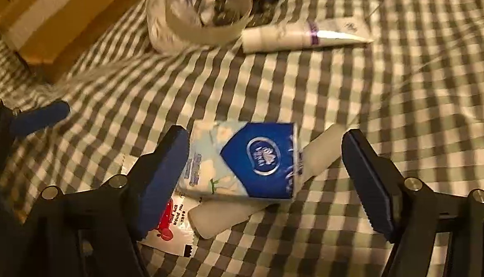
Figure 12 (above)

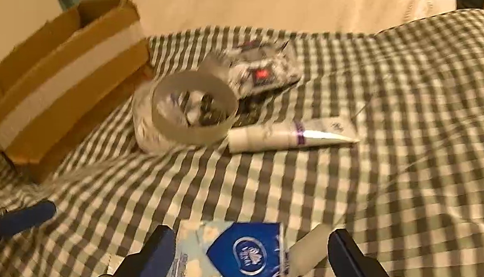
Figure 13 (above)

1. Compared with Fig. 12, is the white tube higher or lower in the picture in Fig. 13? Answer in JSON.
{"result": "lower"}
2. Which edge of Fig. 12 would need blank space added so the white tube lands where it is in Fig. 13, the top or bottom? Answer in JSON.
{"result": "top"}
